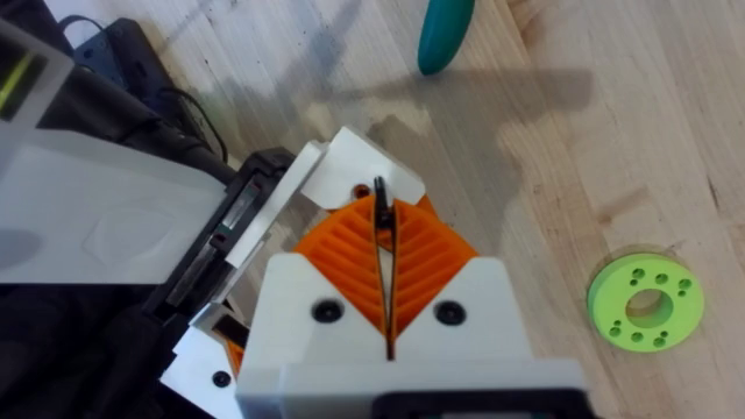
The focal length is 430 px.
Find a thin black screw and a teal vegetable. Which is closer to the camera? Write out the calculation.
Thin black screw: at (381, 201), depth: about 18.7 cm
Teal vegetable: at (445, 36), depth: about 32.6 cm
Compare the depths: 18.7 < 32.6
Closer: thin black screw
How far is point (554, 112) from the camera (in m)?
0.354
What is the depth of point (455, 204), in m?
0.383
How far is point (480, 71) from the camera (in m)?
0.353
